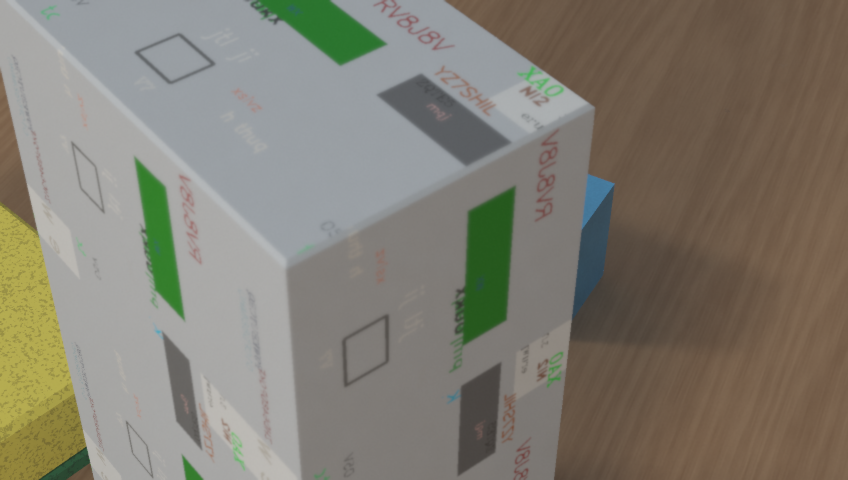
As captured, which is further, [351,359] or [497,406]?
[497,406]

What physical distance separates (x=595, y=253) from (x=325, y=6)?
202 mm

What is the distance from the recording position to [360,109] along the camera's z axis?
237 mm

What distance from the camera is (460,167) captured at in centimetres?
22.7

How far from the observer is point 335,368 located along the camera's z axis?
0.765 ft

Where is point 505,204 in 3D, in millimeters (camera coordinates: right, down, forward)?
(13, -6, 238)

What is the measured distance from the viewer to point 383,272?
0.745 ft

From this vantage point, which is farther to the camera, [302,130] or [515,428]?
[515,428]

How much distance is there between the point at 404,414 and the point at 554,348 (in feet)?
0.117

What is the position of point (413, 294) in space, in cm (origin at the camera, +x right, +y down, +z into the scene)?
(-0.2, 0.9, 23.6)

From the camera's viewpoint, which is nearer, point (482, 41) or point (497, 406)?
point (482, 41)

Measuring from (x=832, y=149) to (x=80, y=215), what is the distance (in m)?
0.305

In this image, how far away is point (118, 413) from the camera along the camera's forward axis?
31.9 centimetres

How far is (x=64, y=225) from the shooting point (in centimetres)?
29.0

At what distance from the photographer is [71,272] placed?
301mm

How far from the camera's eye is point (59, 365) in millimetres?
389

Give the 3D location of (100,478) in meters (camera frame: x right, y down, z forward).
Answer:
(-0.077, 0.057, 0.358)

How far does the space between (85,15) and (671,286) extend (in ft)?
0.812

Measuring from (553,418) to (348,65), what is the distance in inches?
3.37

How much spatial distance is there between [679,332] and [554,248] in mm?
197

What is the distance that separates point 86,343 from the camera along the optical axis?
0.315 m
